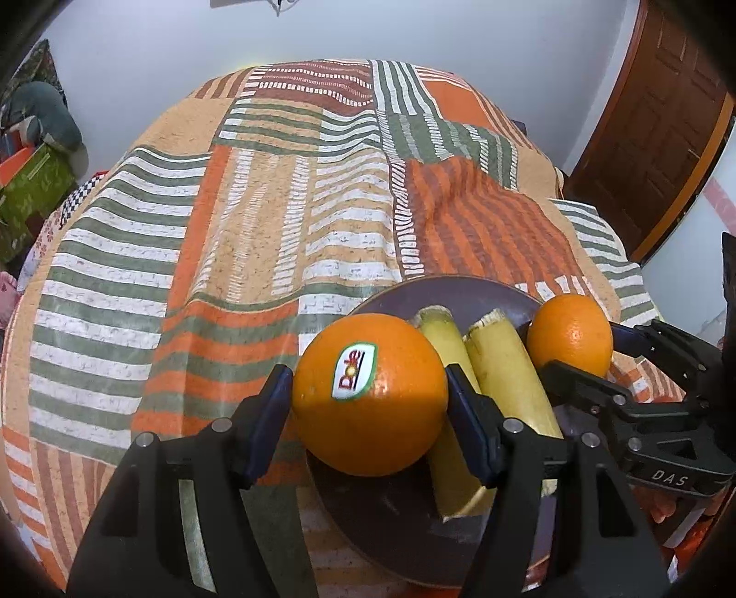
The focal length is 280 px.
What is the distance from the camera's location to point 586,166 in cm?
142.6

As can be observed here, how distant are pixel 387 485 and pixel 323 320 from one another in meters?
0.096

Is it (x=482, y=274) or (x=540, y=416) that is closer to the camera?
(x=540, y=416)

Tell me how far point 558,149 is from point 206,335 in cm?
223.7

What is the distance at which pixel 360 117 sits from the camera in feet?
1.034

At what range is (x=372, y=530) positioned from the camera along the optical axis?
9.5 centimetres

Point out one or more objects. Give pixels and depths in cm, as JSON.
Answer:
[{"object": "dark round plate", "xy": [483, 290], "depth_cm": 18.4}]

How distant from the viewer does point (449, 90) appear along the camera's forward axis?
415 mm

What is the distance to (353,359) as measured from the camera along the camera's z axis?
0.305ft

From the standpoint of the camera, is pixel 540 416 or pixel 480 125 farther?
pixel 480 125

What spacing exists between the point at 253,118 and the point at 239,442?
33.5 centimetres

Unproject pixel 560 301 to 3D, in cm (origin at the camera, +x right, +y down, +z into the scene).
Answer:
(10.9, 0.2, 13.6)

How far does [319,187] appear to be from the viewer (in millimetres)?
248

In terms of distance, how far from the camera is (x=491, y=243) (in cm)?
22.3

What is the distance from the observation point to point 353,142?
284 millimetres

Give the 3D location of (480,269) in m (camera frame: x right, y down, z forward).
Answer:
(0.084, -0.020, 0.203)

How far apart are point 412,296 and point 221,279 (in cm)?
12.8

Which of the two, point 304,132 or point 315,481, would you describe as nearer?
point 315,481
